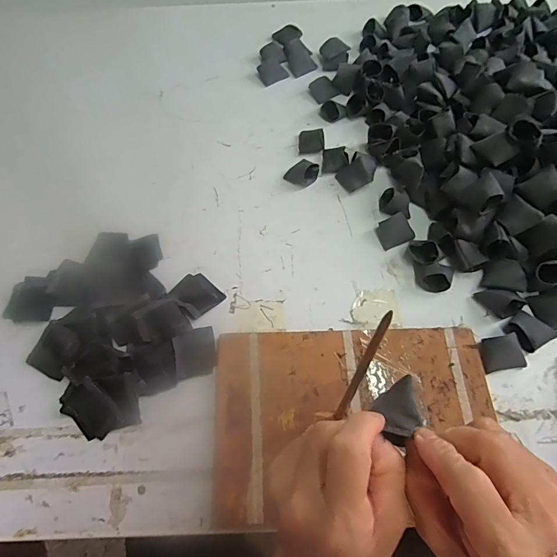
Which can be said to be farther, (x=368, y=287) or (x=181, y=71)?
(x=181, y=71)

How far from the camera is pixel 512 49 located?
64.2cm

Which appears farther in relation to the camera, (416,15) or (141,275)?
(416,15)

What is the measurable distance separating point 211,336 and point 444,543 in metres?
0.288

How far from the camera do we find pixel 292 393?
1.342 ft

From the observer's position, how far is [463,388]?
1.357 ft

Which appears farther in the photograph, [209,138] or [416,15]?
[416,15]

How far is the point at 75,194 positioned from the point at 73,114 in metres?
0.179

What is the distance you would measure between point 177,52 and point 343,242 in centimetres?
48.1

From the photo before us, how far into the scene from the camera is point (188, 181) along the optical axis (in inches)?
22.04

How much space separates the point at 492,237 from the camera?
47.0 centimetres

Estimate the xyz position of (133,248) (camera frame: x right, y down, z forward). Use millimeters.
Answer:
(-178, -37, 490)

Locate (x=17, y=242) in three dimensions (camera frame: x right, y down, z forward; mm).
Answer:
(-338, -47, 509)

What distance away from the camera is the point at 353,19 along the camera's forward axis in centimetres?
73.9

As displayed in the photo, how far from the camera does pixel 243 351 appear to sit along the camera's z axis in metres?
0.429

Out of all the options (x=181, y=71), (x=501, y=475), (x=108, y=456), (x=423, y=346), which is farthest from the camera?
(x=181, y=71)

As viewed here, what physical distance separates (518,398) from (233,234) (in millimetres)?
367

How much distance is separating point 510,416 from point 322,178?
1.173ft

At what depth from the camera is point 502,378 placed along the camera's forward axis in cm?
43.1

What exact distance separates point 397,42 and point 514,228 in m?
0.427

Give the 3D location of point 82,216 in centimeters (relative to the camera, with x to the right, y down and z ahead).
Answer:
(-26.6, -8.4, 53.6)

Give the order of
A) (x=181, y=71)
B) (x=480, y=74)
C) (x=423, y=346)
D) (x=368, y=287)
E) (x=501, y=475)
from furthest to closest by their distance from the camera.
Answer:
(x=181, y=71), (x=480, y=74), (x=368, y=287), (x=423, y=346), (x=501, y=475)

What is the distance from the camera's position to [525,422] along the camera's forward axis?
0.409 m
